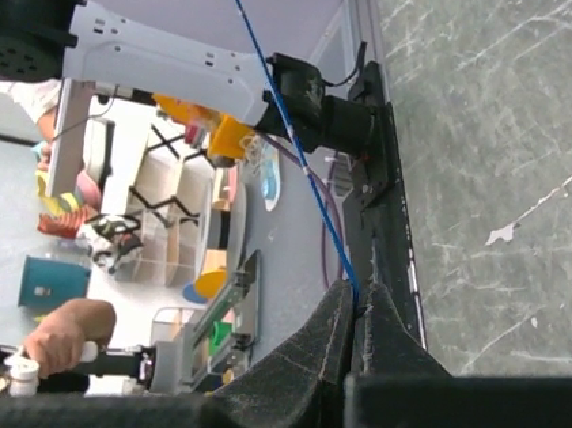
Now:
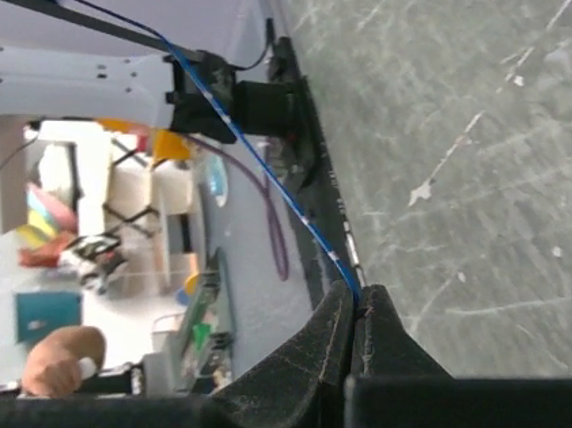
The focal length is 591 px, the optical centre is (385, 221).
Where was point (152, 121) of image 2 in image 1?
[243, 115]
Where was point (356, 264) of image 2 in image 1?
[415, 291]
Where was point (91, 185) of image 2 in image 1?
[121, 166]
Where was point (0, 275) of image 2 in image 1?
[16, 236]
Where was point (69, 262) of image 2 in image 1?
[87, 237]
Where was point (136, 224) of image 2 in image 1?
[158, 212]
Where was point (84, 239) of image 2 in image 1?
[105, 217]
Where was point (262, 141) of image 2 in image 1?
[330, 156]
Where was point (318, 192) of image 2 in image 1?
[385, 214]
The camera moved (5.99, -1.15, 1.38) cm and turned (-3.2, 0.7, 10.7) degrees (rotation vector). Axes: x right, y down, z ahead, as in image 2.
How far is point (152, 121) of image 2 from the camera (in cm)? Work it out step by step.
Same point in image 1: (243, 115)
Lens distortion: small
With the camera's turn undone = (243, 115) rotated by (3.2, -0.7, -10.7) degrees = (213, 110)
Shift in x = 213 - 152 = 61 px
Pixels from centre = 213 - 385 = -172 px
Depth = (focal length × move right - pixels from centre × move ahead) / shift = (591 × 5.99 - (-172) × 1.38) / 61 = (3540.09 - (-237.36)) / 61 = 3777.45 / 61 = 61.9 cm
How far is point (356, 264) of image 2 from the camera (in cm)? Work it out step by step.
Same point in image 1: (415, 291)
Lens distortion: small
With the camera's turn undone = (415, 291) rotated by (3.2, -0.7, -10.7) degrees = (417, 252)
Shift in x = 417 - 356 = 61 px
Pixels from centre = 417 - 385 = 32 px
Depth = (focal length × move right - pixels from centre × move ahead) / shift = (591 × 5.99 - 32 × 1.38) / 61 = (3540.09 - 44.16) / 61 = 3495.93 / 61 = 57.3 cm
